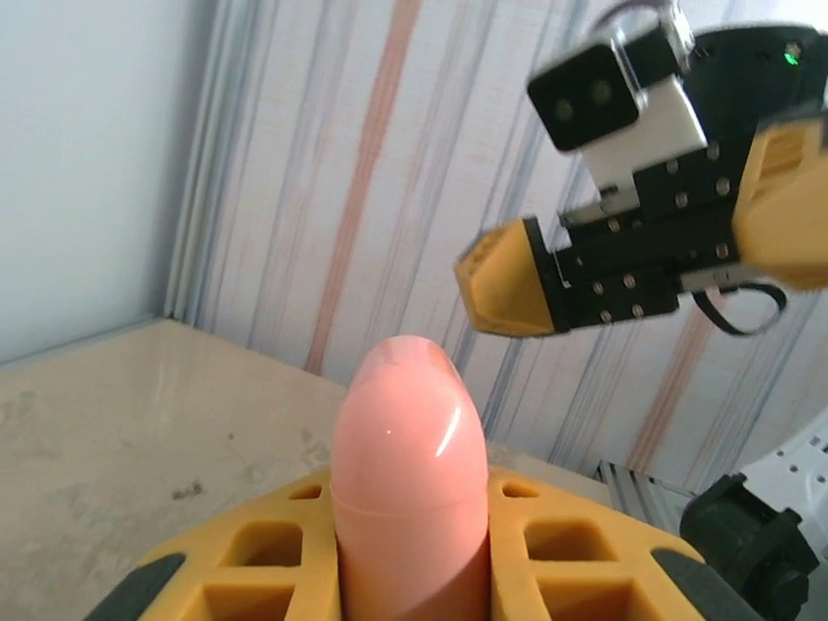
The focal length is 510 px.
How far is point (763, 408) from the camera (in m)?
0.701
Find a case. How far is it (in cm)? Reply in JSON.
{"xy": [408, 453], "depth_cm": 6.1}
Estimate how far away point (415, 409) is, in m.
0.064
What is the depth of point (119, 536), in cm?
38.9
